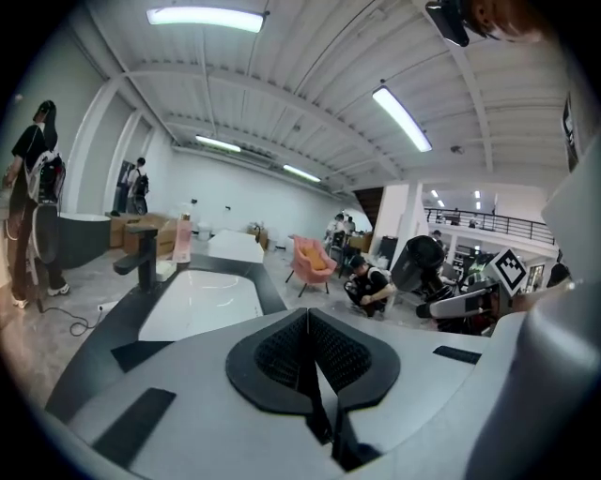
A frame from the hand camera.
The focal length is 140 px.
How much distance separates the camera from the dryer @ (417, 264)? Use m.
0.20 m.
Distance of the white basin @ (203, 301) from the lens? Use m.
0.38 m.
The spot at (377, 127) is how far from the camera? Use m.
1.93 m.
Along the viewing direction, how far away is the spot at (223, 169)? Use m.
3.87 m.
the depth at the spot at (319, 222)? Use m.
5.48 m.
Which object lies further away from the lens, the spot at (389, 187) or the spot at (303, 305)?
The spot at (389, 187).
